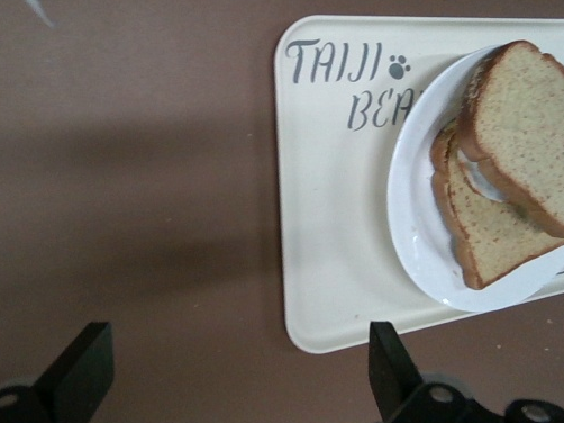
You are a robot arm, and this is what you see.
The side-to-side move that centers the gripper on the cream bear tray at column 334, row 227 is 62 millimetres right.
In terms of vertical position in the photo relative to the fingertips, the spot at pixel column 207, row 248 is further up.
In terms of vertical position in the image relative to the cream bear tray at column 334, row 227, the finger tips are further down.
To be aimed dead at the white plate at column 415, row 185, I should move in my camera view up.
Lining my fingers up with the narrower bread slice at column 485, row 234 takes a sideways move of 192 millimetres right.
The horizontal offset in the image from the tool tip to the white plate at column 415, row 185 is 132 millimetres right.
